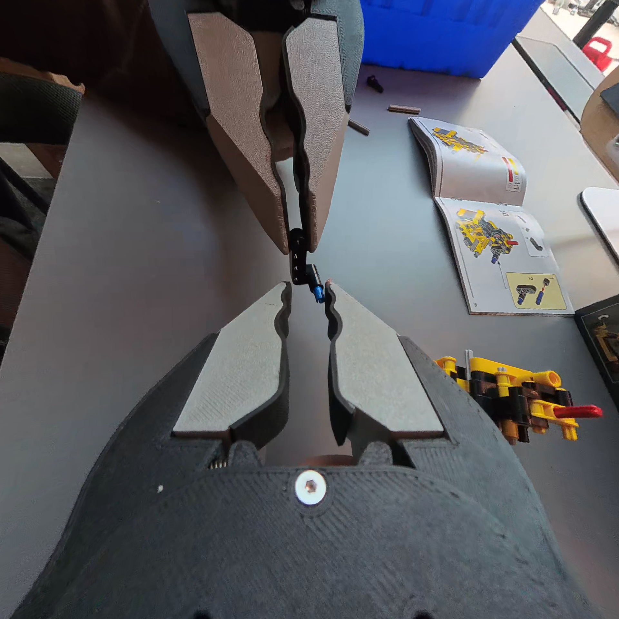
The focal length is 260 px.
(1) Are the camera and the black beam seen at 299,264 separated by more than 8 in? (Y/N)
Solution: N
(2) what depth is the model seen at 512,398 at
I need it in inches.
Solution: roughly 4.8 in
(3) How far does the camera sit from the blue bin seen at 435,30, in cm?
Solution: roughly 30.0 cm
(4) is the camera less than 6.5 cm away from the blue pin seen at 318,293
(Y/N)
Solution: N
